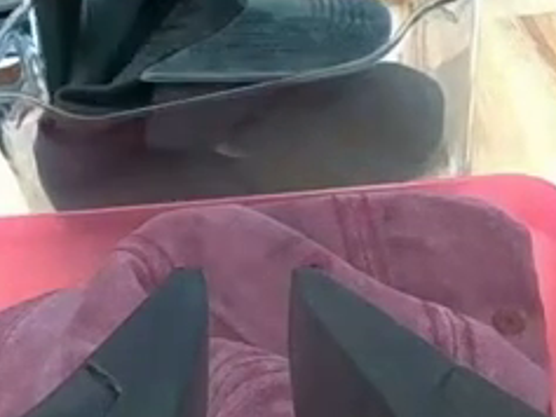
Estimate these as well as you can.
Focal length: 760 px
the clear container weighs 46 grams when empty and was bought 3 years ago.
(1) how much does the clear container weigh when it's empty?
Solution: 46 grams
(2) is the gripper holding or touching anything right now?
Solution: it doesn't look like it's holding anything, its fingers are apart with nothing gripped between them.
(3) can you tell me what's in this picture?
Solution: a gripper's two dark fingers are over a crumpled maroon cloth in a pinkish-red tray, with a clear container holding dark items behind it.
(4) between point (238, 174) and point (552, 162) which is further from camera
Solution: Point (552, 162)
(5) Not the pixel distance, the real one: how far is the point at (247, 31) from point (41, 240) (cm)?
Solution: ~13.0 centimetres
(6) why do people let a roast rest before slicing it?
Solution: resting helps the meat keep more of its juices when it's cut.
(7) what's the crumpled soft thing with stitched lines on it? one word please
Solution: cloth
